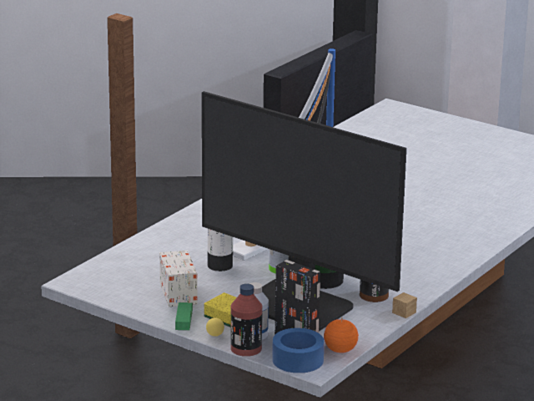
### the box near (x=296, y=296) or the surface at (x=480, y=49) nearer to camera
The box near (x=296, y=296).

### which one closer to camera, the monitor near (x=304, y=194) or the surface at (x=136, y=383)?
The monitor near (x=304, y=194).

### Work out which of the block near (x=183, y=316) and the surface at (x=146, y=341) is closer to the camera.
The block near (x=183, y=316).

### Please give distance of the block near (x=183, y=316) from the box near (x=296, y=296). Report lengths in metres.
0.27 meters.

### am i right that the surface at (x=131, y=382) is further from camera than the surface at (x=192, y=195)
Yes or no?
No.

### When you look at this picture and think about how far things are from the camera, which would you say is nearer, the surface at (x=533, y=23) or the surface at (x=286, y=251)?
The surface at (x=286, y=251).

